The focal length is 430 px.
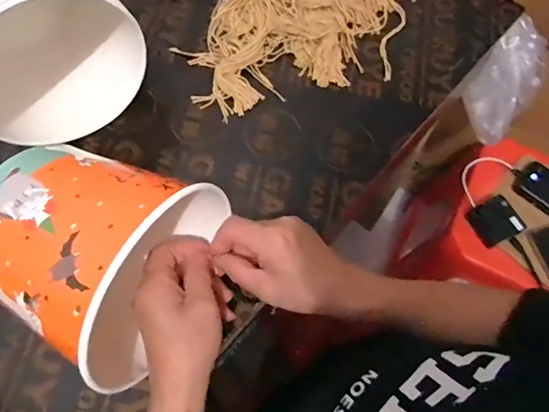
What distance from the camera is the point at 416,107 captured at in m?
0.485

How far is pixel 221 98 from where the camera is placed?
1.599ft

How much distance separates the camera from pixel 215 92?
48.9 centimetres

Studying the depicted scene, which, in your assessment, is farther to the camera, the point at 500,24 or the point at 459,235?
the point at 459,235

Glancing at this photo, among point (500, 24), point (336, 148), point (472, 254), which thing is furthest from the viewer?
point (472, 254)

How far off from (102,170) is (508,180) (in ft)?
2.504

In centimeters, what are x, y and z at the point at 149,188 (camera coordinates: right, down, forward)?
(-8.5, -1.2, 29.7)

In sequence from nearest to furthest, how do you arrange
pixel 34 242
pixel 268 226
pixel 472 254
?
1. pixel 34 242
2. pixel 268 226
3. pixel 472 254

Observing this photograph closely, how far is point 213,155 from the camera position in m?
0.467

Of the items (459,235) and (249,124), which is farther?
(459,235)

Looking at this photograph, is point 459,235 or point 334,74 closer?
point 334,74

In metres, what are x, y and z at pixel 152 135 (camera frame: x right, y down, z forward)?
(-0.133, -0.077, 0.473)

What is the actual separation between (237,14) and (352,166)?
235 mm

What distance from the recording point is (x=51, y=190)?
0.293m

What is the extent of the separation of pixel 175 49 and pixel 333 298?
0.353 metres

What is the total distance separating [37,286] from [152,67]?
314 millimetres

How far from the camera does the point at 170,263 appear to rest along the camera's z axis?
0.350 m

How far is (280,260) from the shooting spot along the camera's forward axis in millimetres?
343

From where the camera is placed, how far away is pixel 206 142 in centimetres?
47.3

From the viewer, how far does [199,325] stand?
32.2 cm

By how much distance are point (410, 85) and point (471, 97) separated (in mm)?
249

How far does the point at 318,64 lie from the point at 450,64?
6.31 inches

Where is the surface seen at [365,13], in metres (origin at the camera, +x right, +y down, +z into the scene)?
(0.113, -0.239, 0.527)
